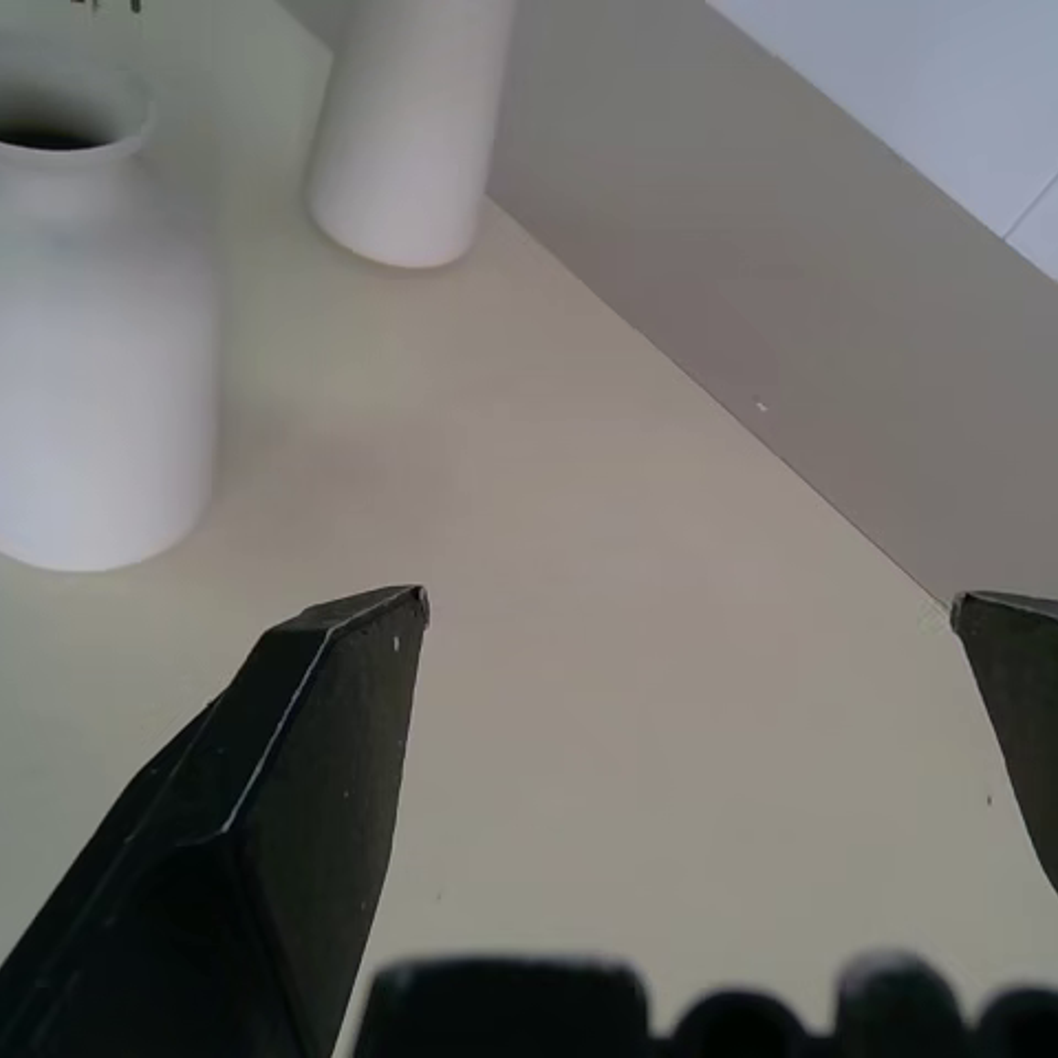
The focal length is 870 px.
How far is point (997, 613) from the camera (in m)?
0.092
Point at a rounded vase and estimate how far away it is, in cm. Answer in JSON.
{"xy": [62, 331], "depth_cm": 20.4}
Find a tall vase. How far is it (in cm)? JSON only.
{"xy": [404, 133], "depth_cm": 36.0}
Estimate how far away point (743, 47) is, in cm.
75.7
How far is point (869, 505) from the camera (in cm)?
48.7
